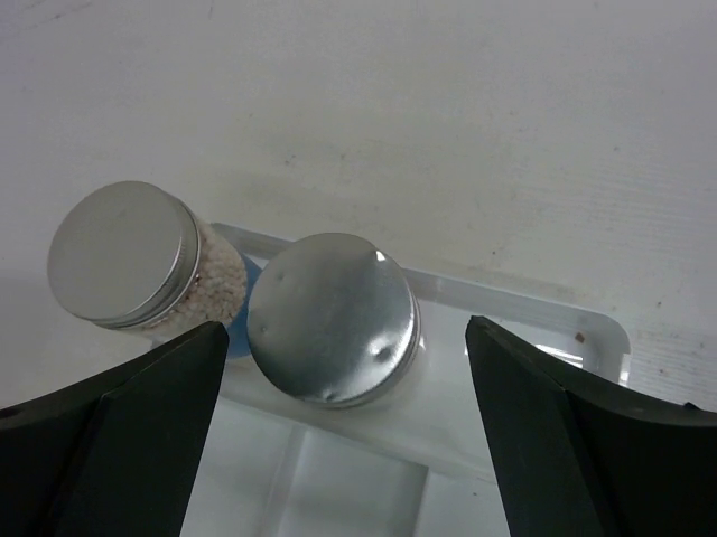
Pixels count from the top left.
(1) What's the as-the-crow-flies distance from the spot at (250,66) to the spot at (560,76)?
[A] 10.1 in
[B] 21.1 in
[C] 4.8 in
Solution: A
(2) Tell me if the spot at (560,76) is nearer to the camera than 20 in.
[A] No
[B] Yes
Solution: B
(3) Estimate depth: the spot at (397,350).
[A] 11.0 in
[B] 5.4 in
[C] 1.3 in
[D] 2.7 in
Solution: B
